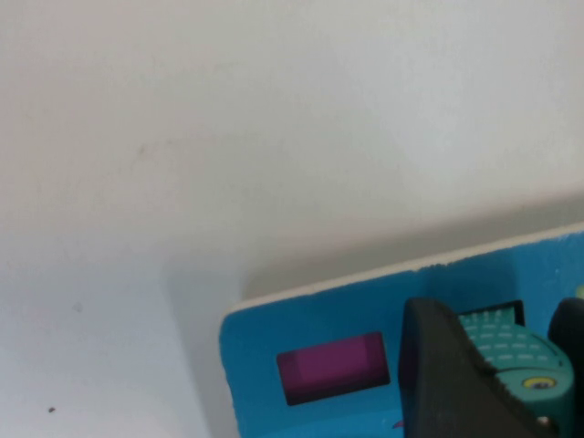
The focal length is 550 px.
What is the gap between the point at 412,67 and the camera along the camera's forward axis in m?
0.116

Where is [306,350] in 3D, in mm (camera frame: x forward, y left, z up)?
(118, -4, -27)

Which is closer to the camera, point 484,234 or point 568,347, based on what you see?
point 568,347

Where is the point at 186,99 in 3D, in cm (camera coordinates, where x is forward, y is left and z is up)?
(11.6, 2.1, 2.7)

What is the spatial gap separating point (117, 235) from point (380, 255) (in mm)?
58

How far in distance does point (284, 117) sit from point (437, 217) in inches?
1.59

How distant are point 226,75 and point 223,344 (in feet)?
0.185

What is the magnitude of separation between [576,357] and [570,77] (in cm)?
5.9

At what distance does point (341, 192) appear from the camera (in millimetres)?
120

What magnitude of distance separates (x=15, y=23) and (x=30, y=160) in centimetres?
2.7

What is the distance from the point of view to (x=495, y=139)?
119 millimetres

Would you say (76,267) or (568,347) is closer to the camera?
(568,347)

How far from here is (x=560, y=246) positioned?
0.113 meters

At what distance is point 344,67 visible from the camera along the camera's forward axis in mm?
115

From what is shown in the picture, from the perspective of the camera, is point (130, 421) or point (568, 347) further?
point (130, 421)

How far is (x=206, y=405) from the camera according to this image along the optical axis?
0.130 m

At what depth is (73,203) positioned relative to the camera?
0.391 ft

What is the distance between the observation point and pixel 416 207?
0.122 metres

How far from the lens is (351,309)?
115 mm

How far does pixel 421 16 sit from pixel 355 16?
1.3 cm

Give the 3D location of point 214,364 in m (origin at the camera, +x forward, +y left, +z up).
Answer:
(0.128, 0.016, -0.032)
